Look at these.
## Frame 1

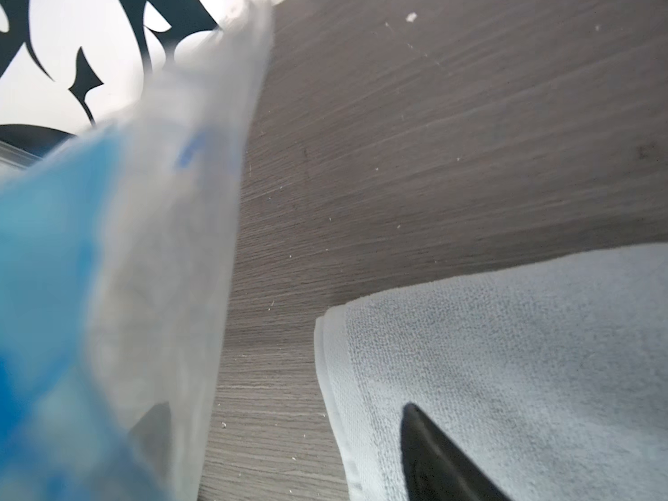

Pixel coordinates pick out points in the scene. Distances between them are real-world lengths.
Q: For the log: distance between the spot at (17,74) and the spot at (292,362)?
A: 58.7 centimetres
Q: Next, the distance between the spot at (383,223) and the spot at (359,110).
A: 9.8 centimetres
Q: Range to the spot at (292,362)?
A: 23.4 centimetres
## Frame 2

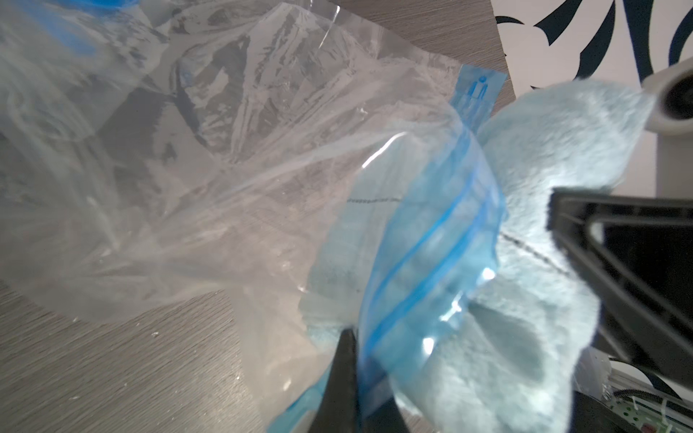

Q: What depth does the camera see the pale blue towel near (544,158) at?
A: 8.7 centimetres
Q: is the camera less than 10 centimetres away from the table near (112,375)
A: no
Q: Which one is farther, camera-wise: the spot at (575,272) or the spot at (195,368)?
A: the spot at (195,368)
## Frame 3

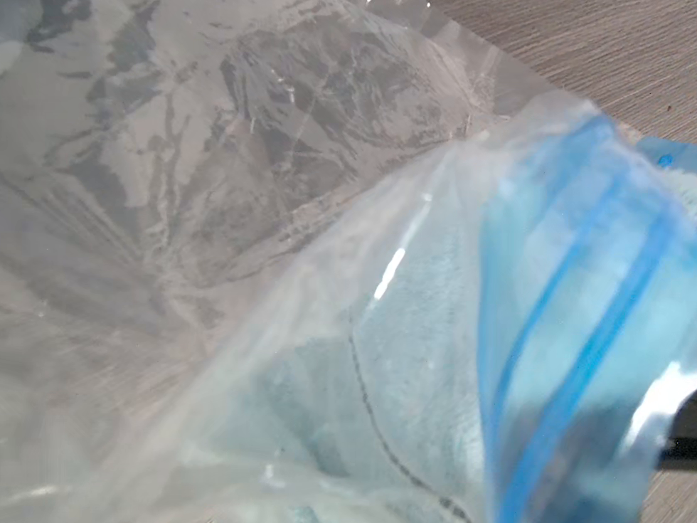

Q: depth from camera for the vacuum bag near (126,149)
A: 24.4 centimetres
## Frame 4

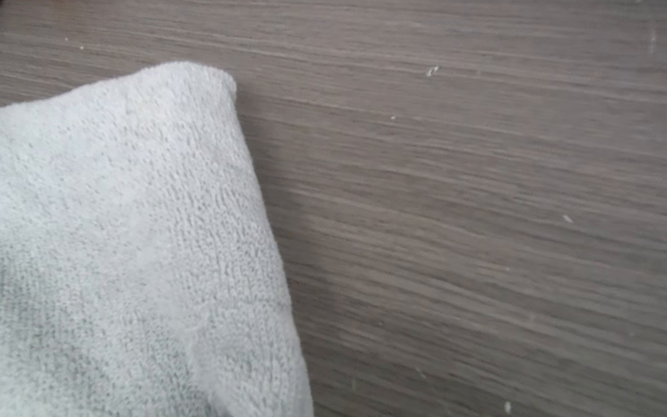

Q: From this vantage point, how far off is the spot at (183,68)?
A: 13.6 centimetres
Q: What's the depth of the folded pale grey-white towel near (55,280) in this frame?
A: 9.8 centimetres
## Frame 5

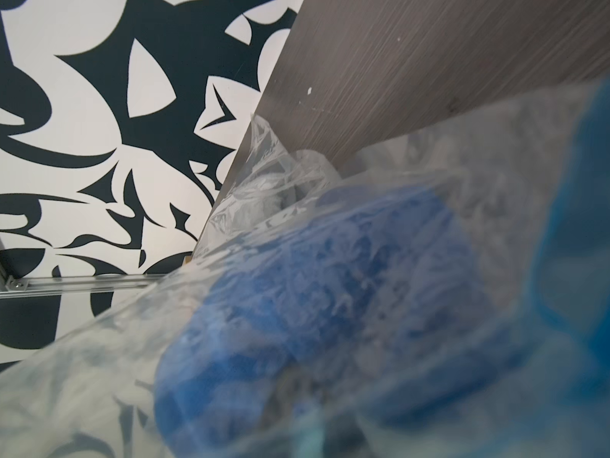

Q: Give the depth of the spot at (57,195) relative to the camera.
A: 49.9 centimetres
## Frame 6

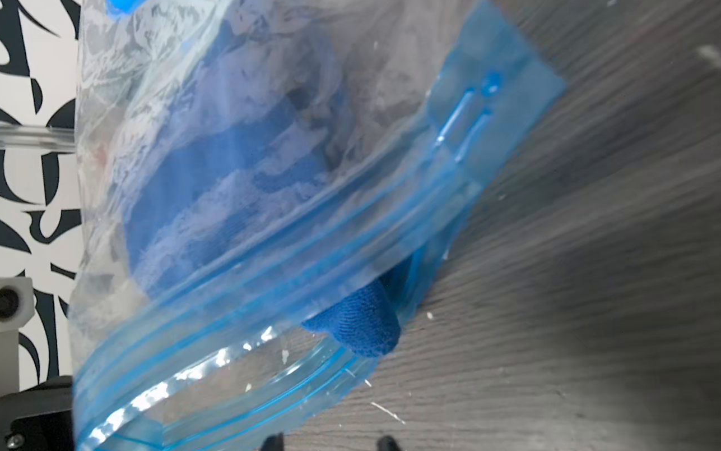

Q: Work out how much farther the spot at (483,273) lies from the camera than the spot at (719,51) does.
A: 4.4 centimetres
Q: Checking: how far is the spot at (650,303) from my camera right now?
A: 9.3 centimetres
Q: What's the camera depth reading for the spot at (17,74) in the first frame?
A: 39.2 centimetres
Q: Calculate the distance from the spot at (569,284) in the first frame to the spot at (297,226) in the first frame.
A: 17.7 centimetres
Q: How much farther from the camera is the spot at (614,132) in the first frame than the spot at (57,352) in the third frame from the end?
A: 9.9 centimetres
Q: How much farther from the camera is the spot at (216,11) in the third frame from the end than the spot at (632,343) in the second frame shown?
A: 11.8 centimetres
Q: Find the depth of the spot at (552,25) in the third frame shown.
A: 31.4 centimetres
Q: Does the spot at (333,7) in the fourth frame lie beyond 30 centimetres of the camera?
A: no
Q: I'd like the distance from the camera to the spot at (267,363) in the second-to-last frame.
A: 16.7 centimetres
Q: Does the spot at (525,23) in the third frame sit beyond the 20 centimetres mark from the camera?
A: yes
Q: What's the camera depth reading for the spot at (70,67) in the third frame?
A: 24.5 centimetres
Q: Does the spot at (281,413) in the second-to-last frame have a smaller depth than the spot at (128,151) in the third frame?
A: yes
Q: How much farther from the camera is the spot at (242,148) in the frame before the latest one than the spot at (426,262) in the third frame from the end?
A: 33.1 centimetres
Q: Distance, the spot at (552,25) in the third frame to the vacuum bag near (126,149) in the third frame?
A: 26.2 centimetres
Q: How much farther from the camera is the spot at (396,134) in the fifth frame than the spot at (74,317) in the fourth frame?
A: 10.5 centimetres
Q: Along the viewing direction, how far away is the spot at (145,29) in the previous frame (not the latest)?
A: 34.2 centimetres
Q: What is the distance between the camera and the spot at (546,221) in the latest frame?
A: 10.9 centimetres
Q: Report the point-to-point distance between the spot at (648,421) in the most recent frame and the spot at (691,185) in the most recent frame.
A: 5.3 centimetres
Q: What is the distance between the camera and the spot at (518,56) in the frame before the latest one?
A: 13.6 centimetres
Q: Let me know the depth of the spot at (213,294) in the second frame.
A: 22.8 centimetres
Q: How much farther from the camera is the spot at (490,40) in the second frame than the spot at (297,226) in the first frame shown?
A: 15.1 centimetres
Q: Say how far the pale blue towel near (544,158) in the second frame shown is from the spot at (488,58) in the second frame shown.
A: 41.9 centimetres
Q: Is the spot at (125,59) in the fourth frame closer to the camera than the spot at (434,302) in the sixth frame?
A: no
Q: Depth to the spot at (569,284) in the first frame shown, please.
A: 15.0 centimetres
